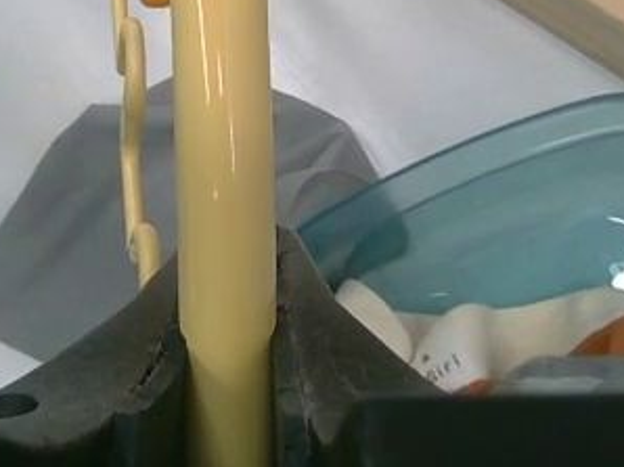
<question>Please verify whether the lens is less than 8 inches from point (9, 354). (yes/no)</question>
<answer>no</answer>
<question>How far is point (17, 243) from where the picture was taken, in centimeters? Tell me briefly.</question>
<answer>The distance from the camera to point (17, 243) is 44.4 centimeters.</answer>
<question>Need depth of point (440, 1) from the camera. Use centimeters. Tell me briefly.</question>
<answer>The estimated depth of point (440, 1) from the camera is 44.7 centimeters.</answer>
